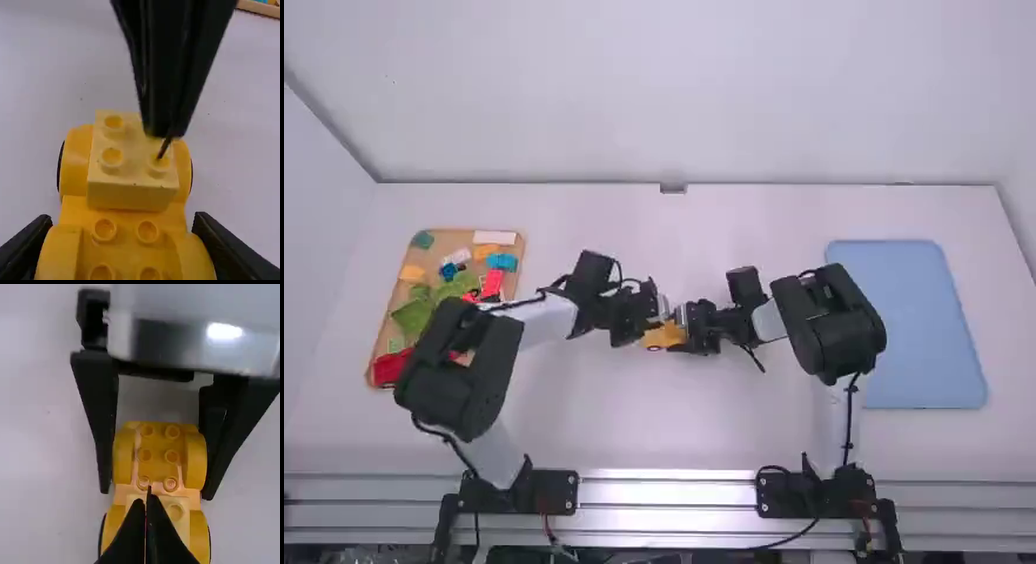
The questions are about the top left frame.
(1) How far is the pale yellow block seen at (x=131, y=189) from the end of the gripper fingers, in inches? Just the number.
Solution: 1
